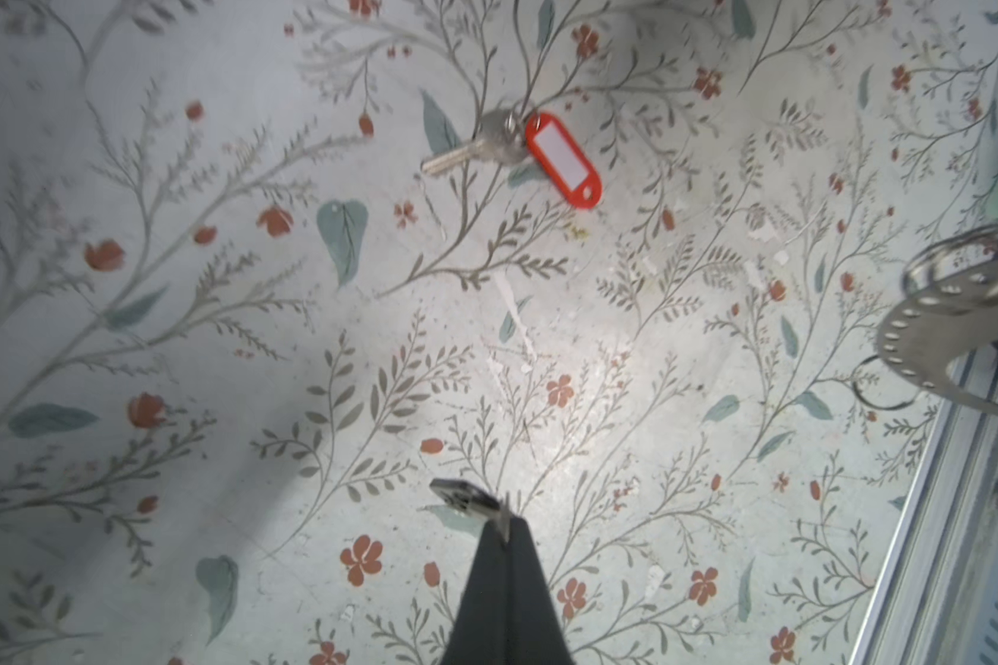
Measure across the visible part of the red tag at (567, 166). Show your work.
Real span ~ 5.0 cm
Endpoints: (530, 115), (596, 204)
Span in the image = sqrt((596 - 530)**2 + (204 - 115)**2) = 111 px
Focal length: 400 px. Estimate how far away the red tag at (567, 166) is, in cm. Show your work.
Distance = focal length * real span / span in the image = 400 * 5.0 / 111 = 18.0 cm
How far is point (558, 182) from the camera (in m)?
0.189
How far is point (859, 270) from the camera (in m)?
0.248
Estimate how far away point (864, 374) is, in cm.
24.5
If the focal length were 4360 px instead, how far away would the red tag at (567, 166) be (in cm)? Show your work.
Distance = focal length * real span / span in the image = 4360 * 5.0 / 111 = 196.4 cm
